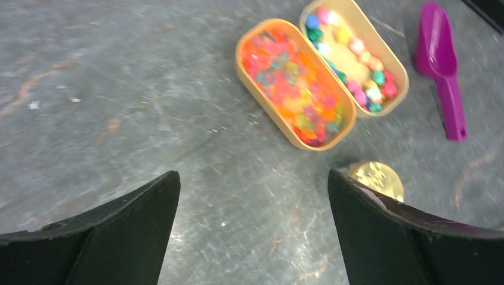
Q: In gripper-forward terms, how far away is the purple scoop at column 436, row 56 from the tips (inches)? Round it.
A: 12 inches
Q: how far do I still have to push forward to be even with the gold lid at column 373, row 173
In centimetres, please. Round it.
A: 10 centimetres
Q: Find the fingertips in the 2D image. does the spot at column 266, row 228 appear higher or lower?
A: lower
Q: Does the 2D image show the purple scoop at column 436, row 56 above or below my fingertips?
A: above
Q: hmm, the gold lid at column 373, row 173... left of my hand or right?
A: right
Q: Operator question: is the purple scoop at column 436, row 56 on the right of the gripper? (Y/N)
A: Y
